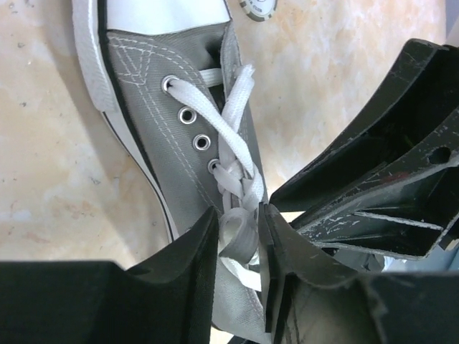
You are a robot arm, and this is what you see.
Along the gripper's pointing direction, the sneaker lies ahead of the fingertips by 40 mm.
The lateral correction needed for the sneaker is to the left.
